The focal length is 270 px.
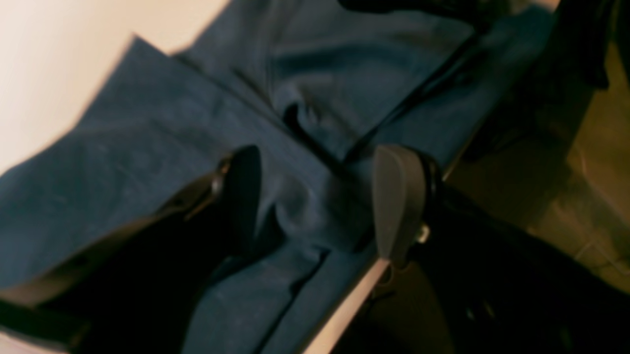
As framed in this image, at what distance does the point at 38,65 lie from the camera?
18.9cm

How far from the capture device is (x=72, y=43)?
0.638 ft

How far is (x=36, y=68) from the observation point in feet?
0.618

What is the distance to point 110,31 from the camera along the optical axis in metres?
0.198

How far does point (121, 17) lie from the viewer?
0.661 ft

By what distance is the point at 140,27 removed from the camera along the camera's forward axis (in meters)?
0.199

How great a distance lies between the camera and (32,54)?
0.190m

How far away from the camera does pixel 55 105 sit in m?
0.184
